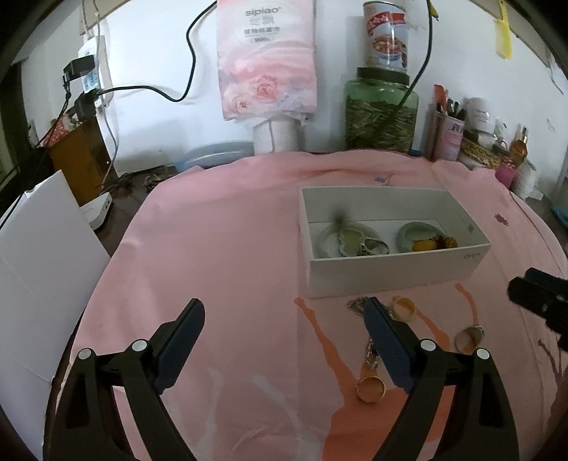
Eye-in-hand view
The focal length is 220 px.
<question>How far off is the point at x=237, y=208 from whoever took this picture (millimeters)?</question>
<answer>263</answer>
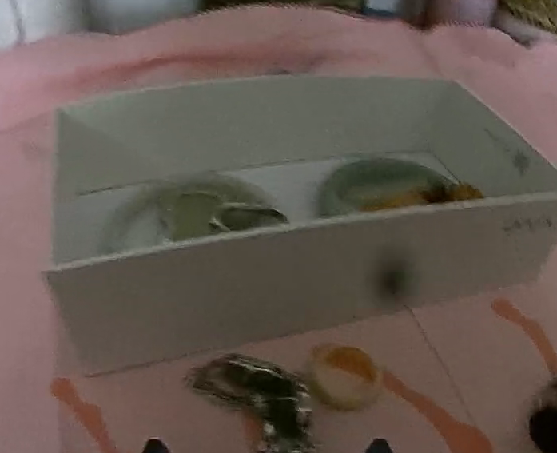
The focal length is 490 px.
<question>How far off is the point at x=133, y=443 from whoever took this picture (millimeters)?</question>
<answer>124</answer>
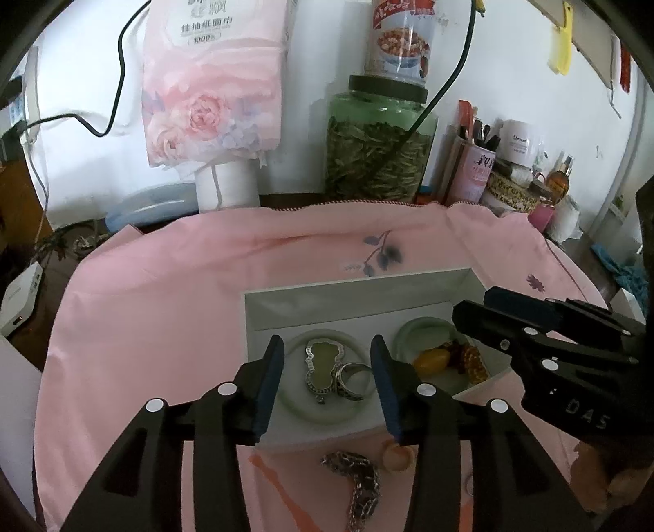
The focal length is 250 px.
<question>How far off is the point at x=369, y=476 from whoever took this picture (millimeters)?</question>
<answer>113</answer>
